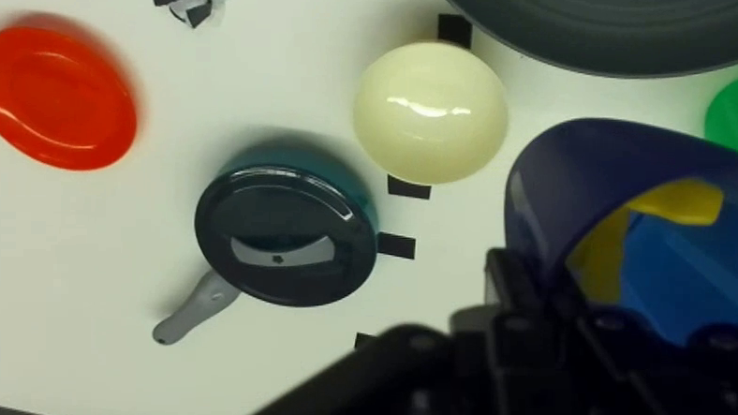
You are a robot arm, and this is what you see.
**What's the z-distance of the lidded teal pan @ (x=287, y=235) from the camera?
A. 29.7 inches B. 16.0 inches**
B

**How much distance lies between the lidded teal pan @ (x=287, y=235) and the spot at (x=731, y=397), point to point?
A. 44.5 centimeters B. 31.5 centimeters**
B

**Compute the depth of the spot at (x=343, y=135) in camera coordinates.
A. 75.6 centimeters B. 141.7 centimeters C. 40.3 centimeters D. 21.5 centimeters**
C

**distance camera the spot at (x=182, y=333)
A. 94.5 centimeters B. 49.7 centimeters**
B

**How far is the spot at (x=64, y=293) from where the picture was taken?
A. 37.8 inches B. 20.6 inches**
B

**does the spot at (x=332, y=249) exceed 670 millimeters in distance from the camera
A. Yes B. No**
B

